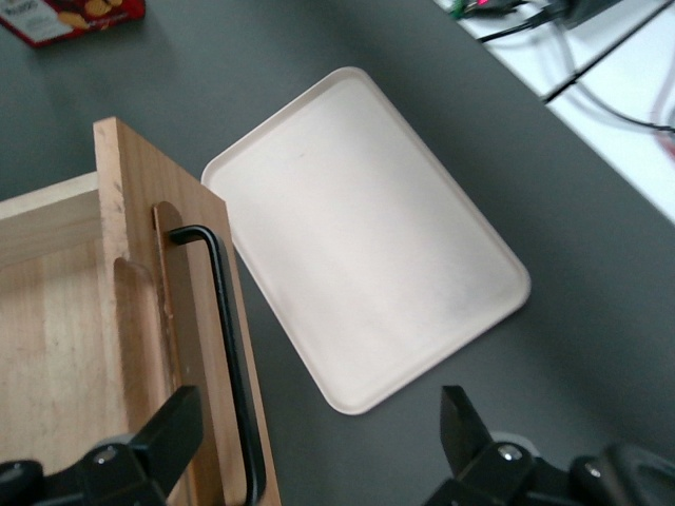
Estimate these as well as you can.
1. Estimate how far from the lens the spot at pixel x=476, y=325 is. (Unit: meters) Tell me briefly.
The spot at pixel x=476, y=325 has a depth from the camera of 0.469 m.
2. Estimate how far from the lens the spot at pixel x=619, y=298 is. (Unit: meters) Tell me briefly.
The spot at pixel x=619, y=298 has a depth from the camera of 0.445 m.
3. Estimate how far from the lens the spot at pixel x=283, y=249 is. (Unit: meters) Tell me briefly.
The spot at pixel x=283, y=249 has a depth from the camera of 0.532 m.
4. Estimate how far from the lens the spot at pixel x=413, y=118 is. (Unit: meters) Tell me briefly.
The spot at pixel x=413, y=118 has a depth from the camera of 0.533 m.
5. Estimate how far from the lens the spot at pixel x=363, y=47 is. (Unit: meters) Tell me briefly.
The spot at pixel x=363, y=47 has a depth from the camera of 0.568 m.
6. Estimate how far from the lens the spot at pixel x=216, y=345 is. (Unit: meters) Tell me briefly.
The spot at pixel x=216, y=345 has a depth from the camera of 0.238 m.
